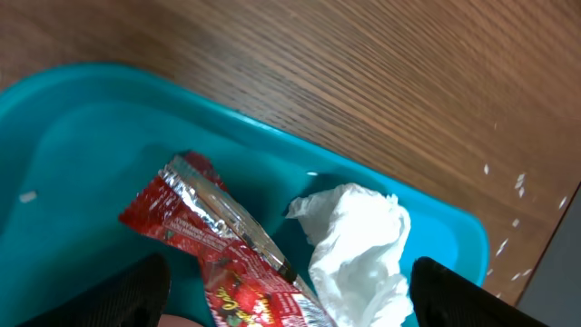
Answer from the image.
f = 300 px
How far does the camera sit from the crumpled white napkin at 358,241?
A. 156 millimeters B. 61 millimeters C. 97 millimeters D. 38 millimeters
A.
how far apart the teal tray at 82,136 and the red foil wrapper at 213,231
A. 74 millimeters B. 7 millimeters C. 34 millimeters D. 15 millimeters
A.
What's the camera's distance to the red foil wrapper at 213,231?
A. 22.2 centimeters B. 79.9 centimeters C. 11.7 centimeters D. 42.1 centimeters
C.
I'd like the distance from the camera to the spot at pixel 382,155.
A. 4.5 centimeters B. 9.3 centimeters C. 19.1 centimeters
C.
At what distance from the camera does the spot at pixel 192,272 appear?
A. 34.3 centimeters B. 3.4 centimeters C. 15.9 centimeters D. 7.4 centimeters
C.
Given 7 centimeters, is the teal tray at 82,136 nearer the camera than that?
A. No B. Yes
A.
